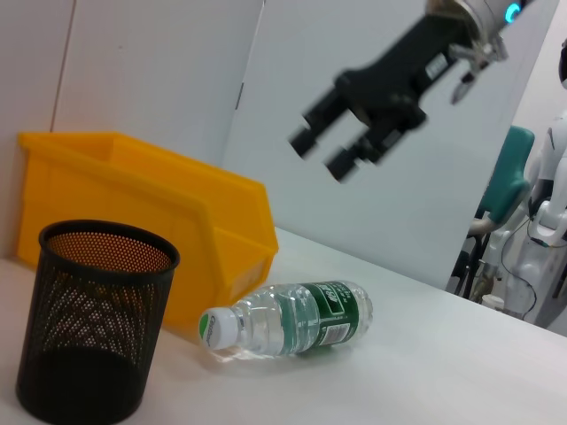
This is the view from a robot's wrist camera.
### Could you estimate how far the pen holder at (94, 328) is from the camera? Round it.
About 31cm.

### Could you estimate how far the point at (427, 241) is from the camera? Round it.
About 82cm.

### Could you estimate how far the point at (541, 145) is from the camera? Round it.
About 209cm.

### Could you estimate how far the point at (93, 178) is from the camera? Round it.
About 46cm.

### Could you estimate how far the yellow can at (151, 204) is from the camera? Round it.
About 44cm.

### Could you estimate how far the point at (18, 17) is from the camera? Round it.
About 42cm.

